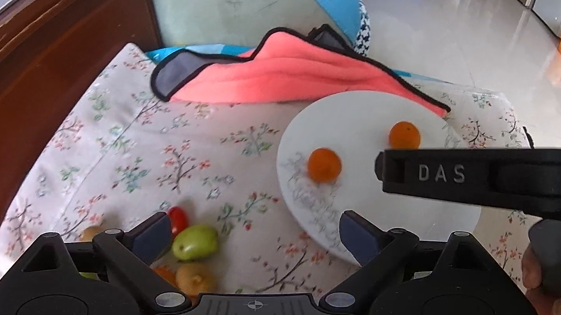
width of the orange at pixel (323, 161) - 30mm.
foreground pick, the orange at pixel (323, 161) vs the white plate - The orange.
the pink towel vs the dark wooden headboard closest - The dark wooden headboard.
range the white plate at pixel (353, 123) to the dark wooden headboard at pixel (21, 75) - 357mm.
